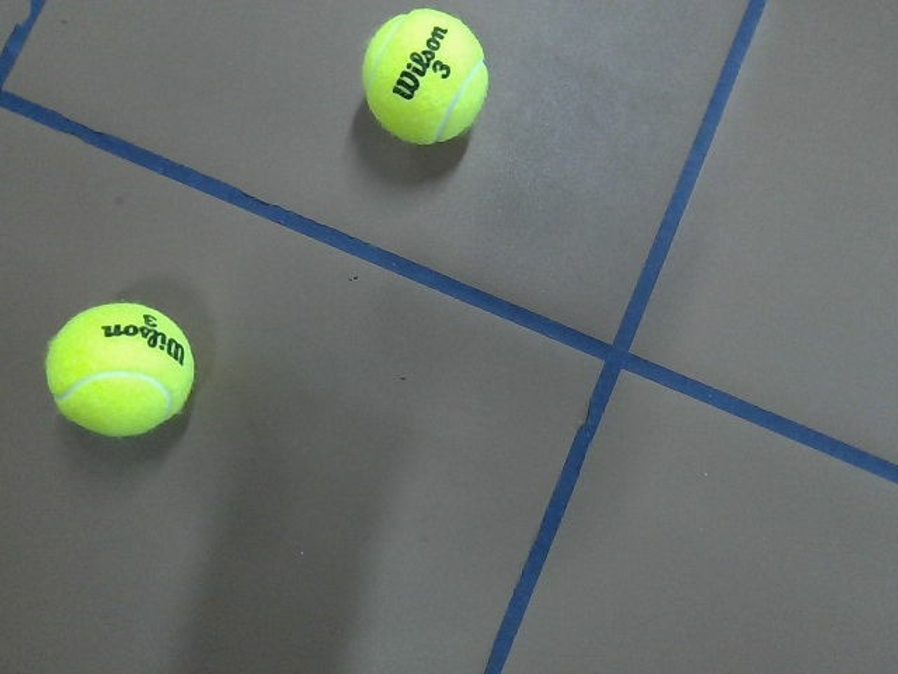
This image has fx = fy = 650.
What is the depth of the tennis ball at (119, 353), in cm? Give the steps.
Actual size ~ 6.6 cm
Edges: (119, 304), (119, 435)
Size in the image = 435 - 304 = 131 px
Depth = focal length * actual size / size in the image = 650 * 6.6 / 131 = 32.7 cm
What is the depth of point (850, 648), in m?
0.368
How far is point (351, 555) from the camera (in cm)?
36.5
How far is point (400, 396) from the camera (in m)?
0.374
